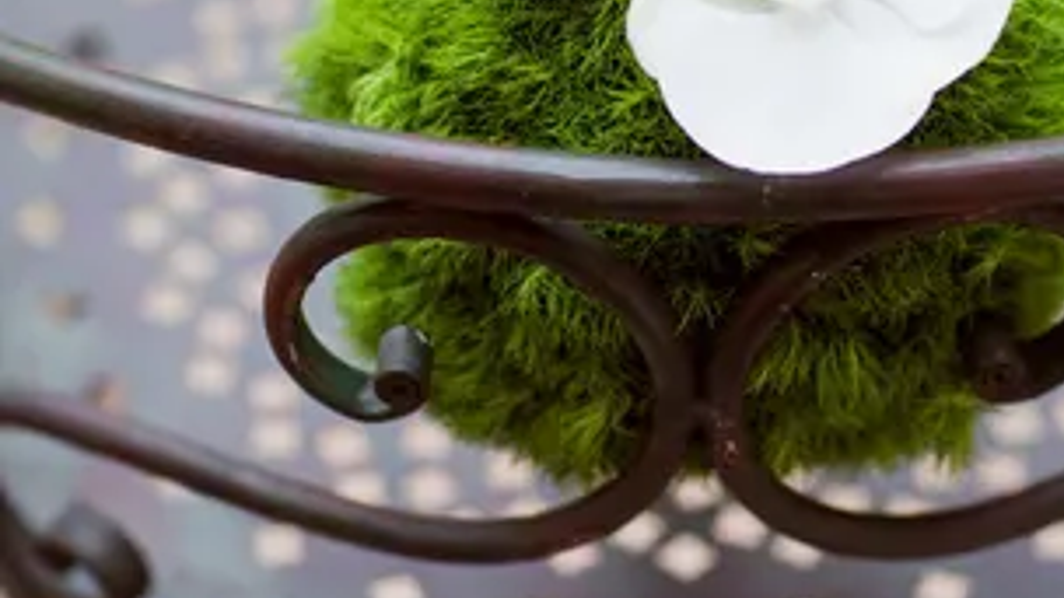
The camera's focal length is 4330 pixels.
Query: Along the viewing direction, how far away is the green moss ball?
A. 21.6 in
B. 38.5 in
Result: B.
Query: Tell me if the decorative metal curl near column 414, row 351 is beyond 60 in from the camera.
A. No
B. Yes
Result: A.
Query: what is distance of the floral bouquet to the camera
A. 53.3 in
B. 26.3 in
C. 37.4 in
Result: C.
Query: Which one is deeper in the image, pixel column 141, row 340 or pixel column 838, row 351?
A. pixel column 141, row 340
B. pixel column 838, row 351
Result: A.
Query: Quick one: depth of pixel column 782, row 169?
A. 70.4 in
B. 9.3 in
C. 35.9 in
D. 18.2 in
Result: C.
Query: What's the camera depth reading for pixel column 467, row 372?
A. 158.9 in
B. 315.6 in
C. 80.1 in
D. 40.3 in
Result: D.
